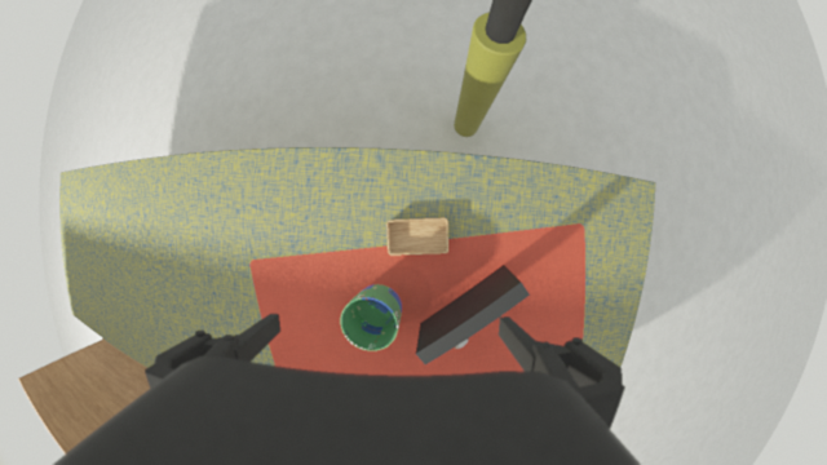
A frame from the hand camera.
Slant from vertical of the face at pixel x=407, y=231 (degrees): 90 degrees
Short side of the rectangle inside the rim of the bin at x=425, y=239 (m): 0.047 metres
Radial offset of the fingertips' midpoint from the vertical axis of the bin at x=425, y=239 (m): 0.010 metres
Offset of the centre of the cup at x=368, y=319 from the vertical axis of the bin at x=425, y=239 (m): 0.132 metres
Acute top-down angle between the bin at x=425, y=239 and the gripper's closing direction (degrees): 3 degrees
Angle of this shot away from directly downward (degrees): 8 degrees
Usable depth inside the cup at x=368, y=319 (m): 0.075 metres
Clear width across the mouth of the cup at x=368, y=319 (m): 0.078 metres
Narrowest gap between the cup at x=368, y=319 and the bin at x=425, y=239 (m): 0.053 metres
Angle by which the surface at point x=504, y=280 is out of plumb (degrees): 0 degrees
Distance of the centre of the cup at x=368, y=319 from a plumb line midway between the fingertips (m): 0.127 metres
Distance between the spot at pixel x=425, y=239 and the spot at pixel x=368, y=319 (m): 0.162 metres
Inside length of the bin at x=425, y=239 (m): 0.085 metres
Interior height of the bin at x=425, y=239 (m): 0.017 metres
